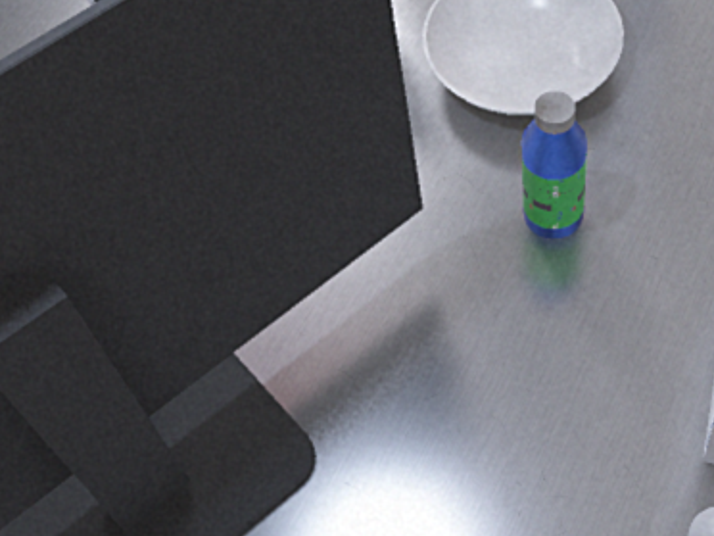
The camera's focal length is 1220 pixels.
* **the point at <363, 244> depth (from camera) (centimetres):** 90.3
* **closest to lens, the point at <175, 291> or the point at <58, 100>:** point at <58, 100>
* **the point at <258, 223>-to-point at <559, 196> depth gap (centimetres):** 13.3
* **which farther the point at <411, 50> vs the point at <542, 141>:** point at <411, 50>
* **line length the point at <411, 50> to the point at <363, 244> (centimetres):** 27.2
